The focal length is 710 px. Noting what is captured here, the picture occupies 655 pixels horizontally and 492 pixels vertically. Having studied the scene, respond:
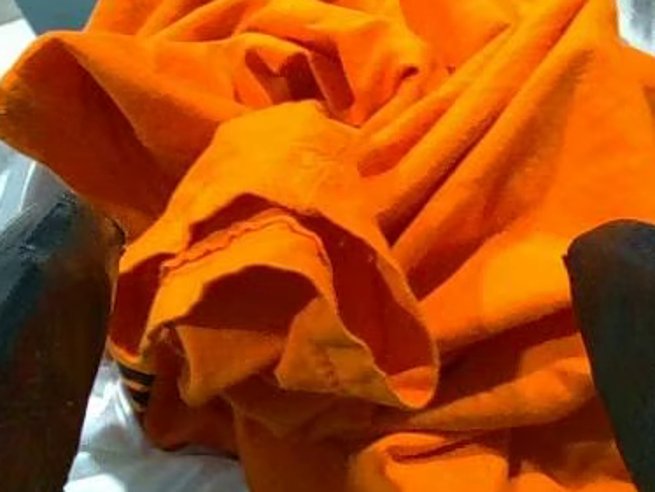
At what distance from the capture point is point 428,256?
208 mm

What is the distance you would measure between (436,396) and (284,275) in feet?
0.215

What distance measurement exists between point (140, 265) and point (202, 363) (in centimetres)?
3.2

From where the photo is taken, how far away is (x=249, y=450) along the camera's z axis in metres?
0.244

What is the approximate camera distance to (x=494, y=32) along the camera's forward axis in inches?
8.82

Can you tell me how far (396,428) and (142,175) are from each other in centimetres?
11.9

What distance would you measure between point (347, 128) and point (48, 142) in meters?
0.097

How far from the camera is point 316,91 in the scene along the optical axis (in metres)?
0.247

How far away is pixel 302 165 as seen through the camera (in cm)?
18.0

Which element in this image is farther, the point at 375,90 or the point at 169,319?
the point at 375,90

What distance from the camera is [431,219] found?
0.663 ft

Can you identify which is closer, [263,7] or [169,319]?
[169,319]

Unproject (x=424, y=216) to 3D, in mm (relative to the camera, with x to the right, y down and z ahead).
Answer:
(28, -8, 203)

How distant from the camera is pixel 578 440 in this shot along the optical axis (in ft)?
0.670

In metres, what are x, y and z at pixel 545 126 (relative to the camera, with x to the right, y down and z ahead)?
(0.064, -0.035, 0.209)

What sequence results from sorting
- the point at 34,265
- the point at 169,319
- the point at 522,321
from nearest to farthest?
the point at 34,265 < the point at 169,319 < the point at 522,321

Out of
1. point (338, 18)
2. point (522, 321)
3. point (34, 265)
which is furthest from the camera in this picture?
point (338, 18)

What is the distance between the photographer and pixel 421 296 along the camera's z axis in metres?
0.213

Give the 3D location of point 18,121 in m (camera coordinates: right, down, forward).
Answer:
(-0.097, -0.039, 0.213)

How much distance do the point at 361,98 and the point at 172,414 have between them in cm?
13.8

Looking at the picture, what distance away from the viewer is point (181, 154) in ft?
0.745

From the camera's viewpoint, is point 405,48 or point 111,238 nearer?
point 111,238

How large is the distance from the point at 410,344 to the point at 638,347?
10.3cm
